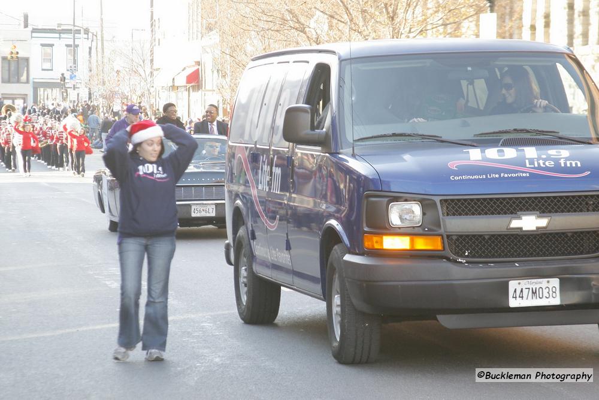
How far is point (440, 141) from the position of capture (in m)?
7.80

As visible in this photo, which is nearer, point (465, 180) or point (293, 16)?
point (465, 180)

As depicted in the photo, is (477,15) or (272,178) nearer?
(272,178)

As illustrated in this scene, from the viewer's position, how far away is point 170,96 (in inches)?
3059

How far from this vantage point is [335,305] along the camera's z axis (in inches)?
306

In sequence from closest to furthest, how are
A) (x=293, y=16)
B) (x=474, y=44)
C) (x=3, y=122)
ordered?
(x=474, y=44) < (x=293, y=16) < (x=3, y=122)

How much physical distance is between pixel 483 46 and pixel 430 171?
1.73m

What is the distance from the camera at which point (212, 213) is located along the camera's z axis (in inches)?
697

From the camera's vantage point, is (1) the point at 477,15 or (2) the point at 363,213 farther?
(1) the point at 477,15

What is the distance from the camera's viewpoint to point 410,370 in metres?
7.59

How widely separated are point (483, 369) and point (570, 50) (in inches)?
103

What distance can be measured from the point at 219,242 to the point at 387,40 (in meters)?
9.09

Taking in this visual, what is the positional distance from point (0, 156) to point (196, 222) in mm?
36301

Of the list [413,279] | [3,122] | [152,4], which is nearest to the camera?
[413,279]

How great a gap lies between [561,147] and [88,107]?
66.3m

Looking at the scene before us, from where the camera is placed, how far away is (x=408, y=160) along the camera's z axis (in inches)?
289

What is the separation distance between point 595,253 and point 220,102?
162ft

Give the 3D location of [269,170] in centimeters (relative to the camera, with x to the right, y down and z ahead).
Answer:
(-24, -23, 927)

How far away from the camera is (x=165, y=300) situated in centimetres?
822

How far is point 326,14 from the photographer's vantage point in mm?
22328

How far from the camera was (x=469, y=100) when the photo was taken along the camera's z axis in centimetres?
816

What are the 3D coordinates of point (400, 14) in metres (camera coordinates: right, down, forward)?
(1.98, -3.64, 23.31)

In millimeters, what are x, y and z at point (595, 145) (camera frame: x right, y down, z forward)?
(1937, -357, 7770)
